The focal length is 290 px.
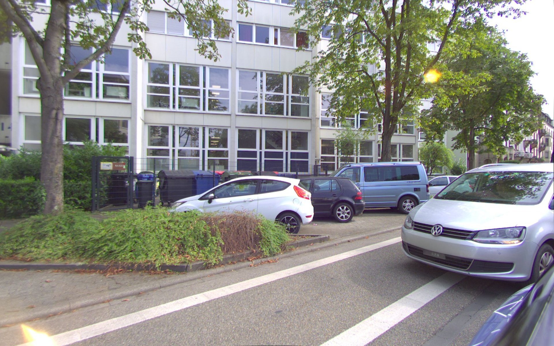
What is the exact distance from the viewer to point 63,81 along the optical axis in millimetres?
5785

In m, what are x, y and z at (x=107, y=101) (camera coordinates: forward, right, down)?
(15.22, -8.80, -3.52)

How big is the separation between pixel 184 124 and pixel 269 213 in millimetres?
12701

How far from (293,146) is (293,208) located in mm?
17179

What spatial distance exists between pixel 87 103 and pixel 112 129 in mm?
5547

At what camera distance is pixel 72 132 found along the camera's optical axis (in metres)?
19.1

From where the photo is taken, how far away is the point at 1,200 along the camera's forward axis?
26.7 ft

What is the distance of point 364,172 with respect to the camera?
11.2 metres

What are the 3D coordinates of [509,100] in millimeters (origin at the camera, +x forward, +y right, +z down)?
(22121, 18283, -5141)

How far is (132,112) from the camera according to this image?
15494 mm

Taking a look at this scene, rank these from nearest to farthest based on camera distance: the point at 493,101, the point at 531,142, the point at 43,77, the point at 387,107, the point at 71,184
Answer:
the point at 43,77 < the point at 71,184 < the point at 387,107 < the point at 493,101 < the point at 531,142

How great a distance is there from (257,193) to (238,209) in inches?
41.8

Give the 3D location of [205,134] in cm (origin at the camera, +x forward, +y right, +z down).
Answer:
(1801, -428, -212)

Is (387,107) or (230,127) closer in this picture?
(387,107)

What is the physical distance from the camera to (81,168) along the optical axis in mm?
10017

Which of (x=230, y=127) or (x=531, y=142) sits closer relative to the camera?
(x=230, y=127)

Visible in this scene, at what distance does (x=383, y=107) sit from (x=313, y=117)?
5956mm

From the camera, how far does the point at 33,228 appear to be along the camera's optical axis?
5413 millimetres

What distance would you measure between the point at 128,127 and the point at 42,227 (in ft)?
37.2

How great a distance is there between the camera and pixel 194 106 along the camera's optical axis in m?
18.1

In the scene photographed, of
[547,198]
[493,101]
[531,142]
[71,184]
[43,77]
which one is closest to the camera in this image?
[547,198]

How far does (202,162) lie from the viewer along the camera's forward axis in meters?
18.1

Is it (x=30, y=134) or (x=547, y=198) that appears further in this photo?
(x=30, y=134)
